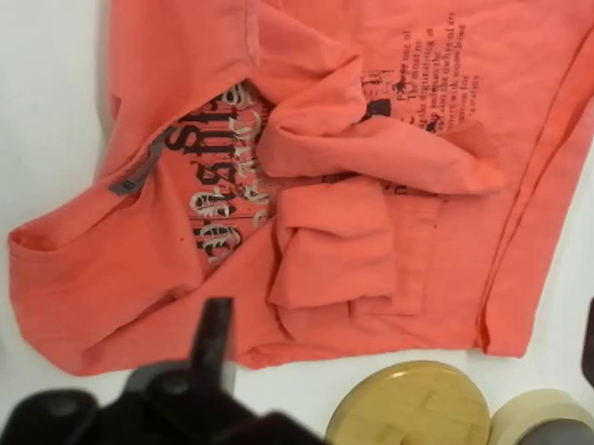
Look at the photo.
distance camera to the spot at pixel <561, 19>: 20.4 inches.
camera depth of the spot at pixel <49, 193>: 18.8 inches.
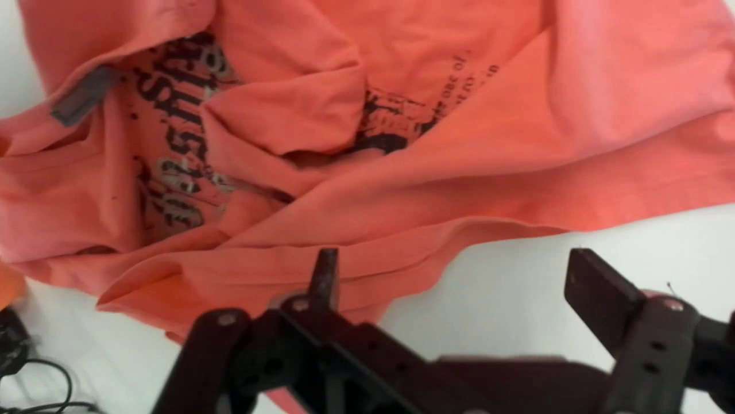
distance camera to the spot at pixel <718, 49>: 7.7 inches.
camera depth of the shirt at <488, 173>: 8.5 inches.
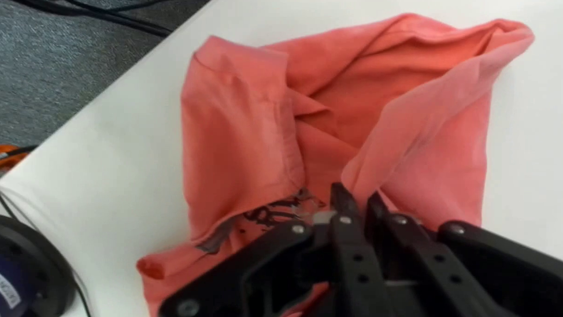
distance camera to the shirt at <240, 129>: 9.5 inches.
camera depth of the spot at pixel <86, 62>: 41.9 inches.
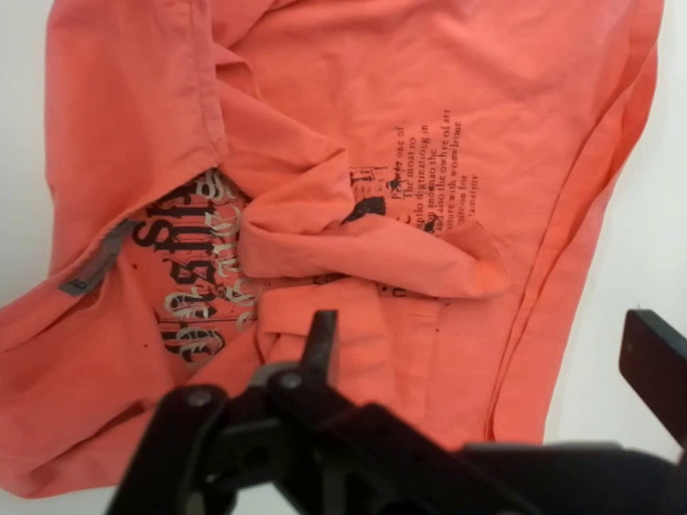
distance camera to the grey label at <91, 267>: 13.2 inches.
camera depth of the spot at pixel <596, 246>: 16.6 inches.
